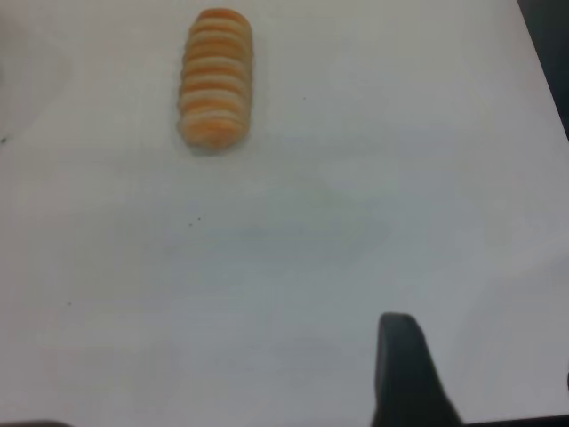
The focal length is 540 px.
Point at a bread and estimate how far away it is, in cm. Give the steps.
Location: (214, 104)
Endpoints: (181, 76), (252, 82)
Apparent size = √((252 − 181)² + (82 − 76)²) = 71 px
Real size ≈ 6.4 cm
Distance = focal length × real size / apparent size = 540 × 6.4 / 71 = 48.7 cm
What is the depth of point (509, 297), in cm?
44.1
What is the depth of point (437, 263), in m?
0.453
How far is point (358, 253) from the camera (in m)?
0.456
